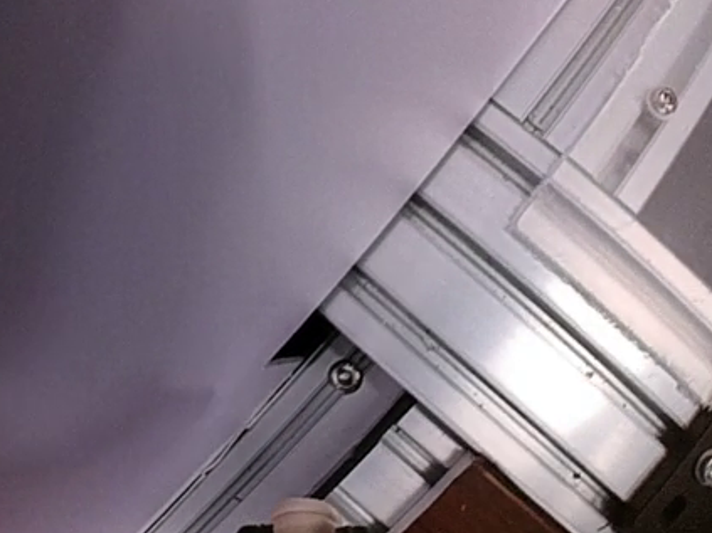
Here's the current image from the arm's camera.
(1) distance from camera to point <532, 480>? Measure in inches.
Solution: around 6.5 inches
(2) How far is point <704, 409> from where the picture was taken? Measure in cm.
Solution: around 15.9 centimetres
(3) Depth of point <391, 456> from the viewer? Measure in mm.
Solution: around 191 millimetres
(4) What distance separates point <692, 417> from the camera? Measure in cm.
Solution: around 16.0 centimetres
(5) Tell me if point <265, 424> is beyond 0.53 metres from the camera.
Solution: no
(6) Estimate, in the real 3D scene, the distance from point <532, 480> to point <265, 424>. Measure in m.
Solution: around 0.110 metres
